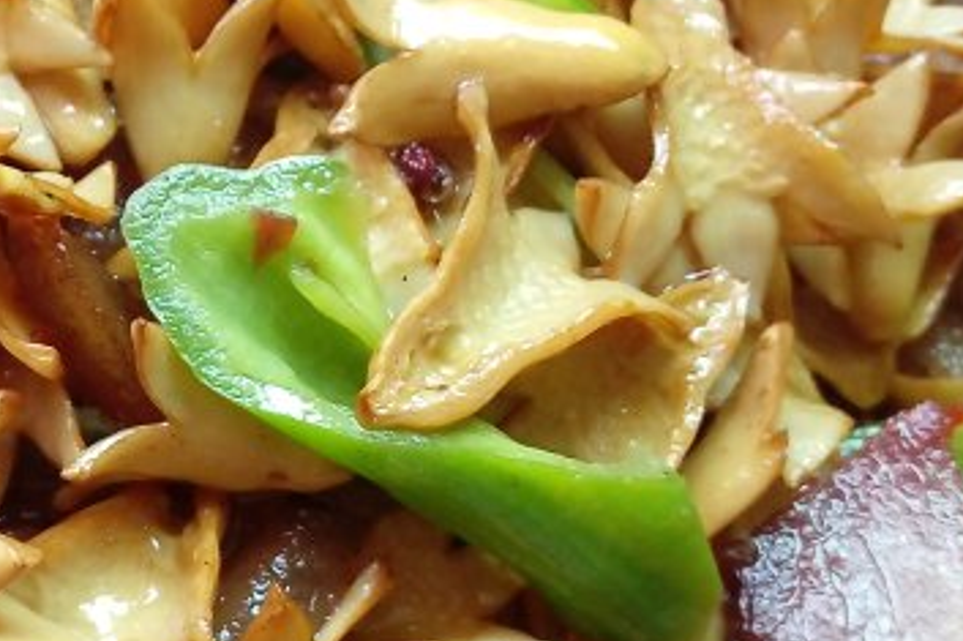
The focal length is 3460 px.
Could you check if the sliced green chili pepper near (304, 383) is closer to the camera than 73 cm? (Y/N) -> Y
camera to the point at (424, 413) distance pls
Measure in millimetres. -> 297 mm
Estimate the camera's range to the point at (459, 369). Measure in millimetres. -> 301 mm
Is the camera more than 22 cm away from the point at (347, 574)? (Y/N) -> Y
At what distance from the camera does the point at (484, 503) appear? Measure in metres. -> 0.299 m
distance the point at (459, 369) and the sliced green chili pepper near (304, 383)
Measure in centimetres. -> 1.4 cm
